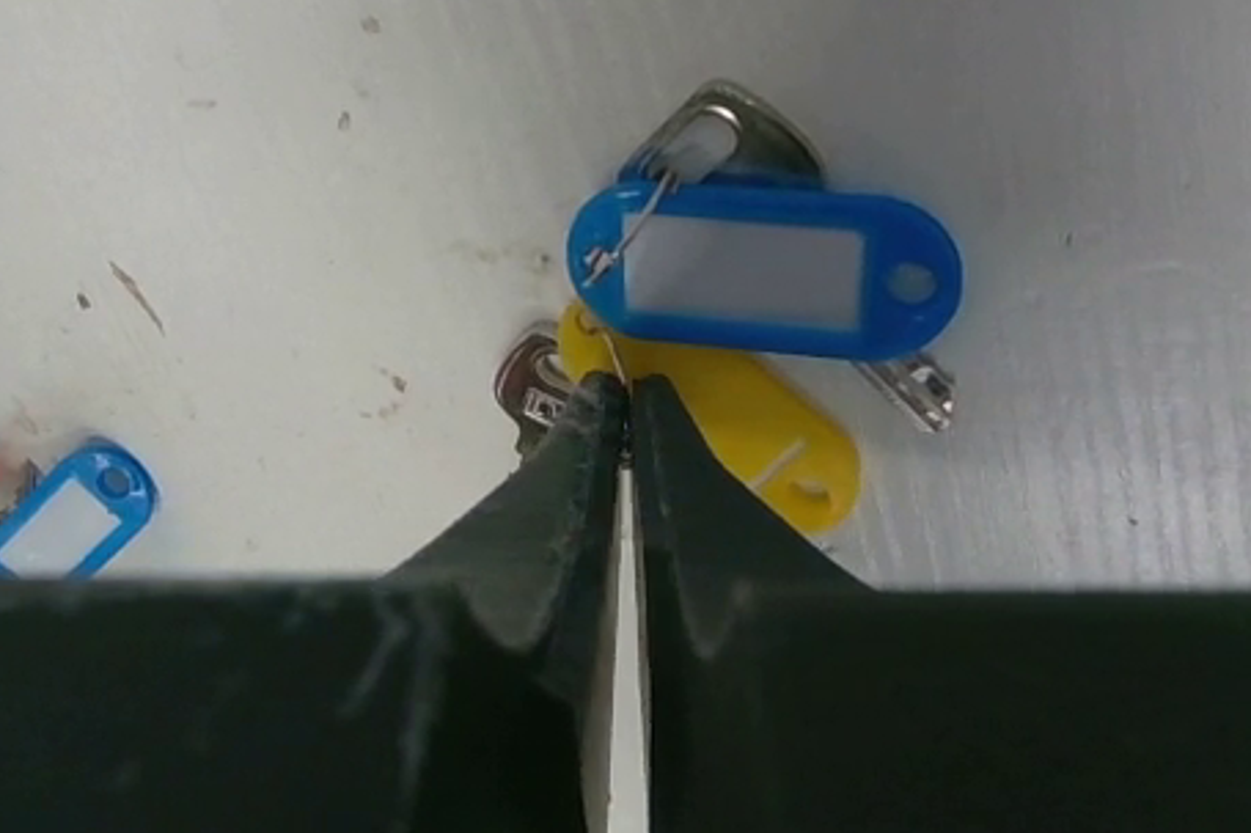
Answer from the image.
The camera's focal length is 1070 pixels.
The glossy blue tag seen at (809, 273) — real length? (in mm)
49mm.
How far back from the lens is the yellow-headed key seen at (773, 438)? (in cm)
14.6cm.
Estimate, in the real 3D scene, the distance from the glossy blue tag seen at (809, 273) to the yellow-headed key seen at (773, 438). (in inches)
1.1in.
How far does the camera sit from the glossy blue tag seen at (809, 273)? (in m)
0.129m.
